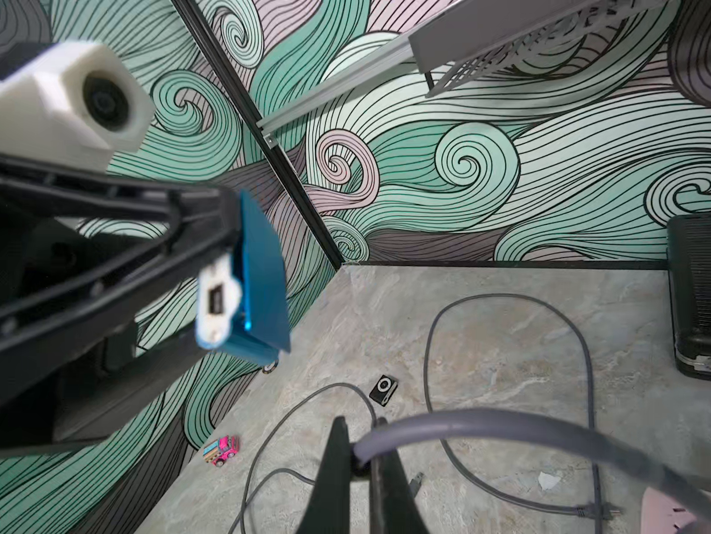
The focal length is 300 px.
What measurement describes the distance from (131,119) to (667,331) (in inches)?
21.45

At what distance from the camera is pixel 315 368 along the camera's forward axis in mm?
589

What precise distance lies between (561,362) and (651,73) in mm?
337

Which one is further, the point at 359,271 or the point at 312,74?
the point at 359,271

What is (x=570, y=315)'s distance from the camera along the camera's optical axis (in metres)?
0.431

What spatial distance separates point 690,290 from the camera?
32.3 cm

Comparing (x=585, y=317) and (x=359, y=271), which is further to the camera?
(x=359, y=271)

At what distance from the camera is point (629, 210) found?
1.440 feet

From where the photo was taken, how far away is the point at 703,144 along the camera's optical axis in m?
0.357

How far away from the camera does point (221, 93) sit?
2.092 ft

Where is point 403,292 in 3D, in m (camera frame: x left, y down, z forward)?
(-0.103, 0.051, 0.638)

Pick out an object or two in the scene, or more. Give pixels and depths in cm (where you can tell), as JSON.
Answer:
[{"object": "small toy car", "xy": [221, 451], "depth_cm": 51.3}, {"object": "grey cable", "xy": [477, 427]}]

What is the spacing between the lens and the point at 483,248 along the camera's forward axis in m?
0.609

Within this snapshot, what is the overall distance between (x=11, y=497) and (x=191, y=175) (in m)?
0.542

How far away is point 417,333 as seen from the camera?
1.758ft

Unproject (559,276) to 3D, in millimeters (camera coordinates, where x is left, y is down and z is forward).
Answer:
(-334, 14, 491)

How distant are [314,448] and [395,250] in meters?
0.436

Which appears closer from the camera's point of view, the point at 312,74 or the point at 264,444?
the point at 264,444
